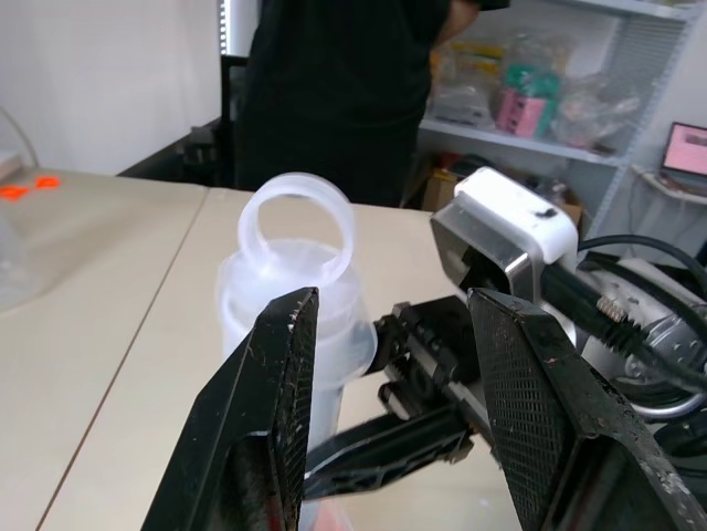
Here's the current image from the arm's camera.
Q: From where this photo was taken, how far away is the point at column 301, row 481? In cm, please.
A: About 7.5 cm.
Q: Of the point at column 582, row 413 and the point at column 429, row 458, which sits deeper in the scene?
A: The point at column 429, row 458.
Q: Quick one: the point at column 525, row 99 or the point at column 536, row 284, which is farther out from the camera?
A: The point at column 525, row 99.
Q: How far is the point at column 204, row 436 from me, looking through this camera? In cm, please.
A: About 6.0 cm.
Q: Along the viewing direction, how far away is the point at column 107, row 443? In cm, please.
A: About 31.0 cm.
